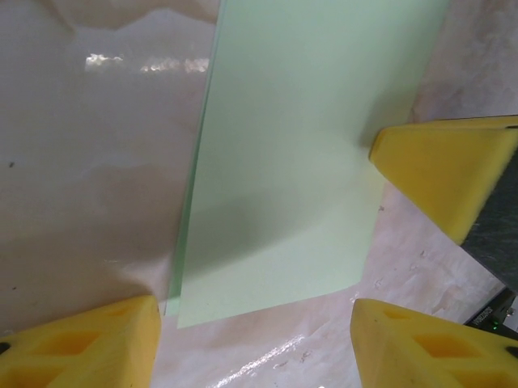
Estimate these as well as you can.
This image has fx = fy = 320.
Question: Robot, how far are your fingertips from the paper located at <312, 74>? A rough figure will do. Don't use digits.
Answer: Three inches

